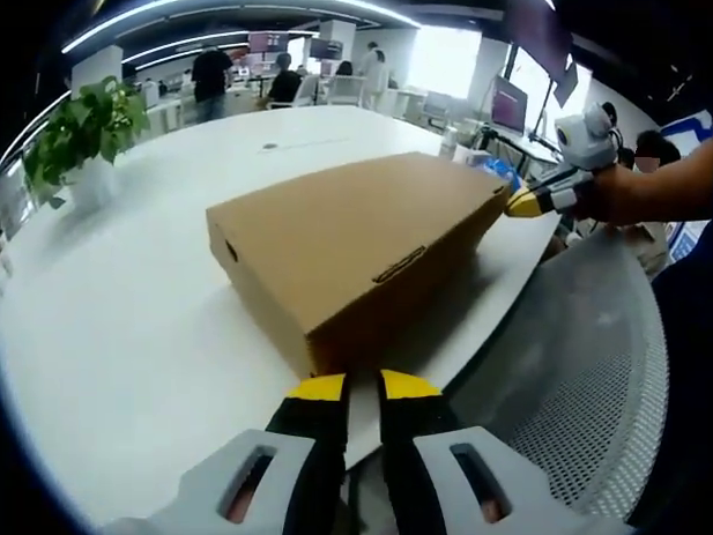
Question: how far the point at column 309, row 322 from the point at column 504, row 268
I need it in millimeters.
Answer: 317 mm

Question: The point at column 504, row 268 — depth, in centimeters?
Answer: 31.1 cm

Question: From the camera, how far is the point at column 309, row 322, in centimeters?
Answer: 10.1 cm

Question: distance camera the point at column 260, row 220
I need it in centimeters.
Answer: 15.9 cm

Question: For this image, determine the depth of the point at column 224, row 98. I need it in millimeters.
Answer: 1983 mm

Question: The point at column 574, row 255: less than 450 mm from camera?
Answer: Yes

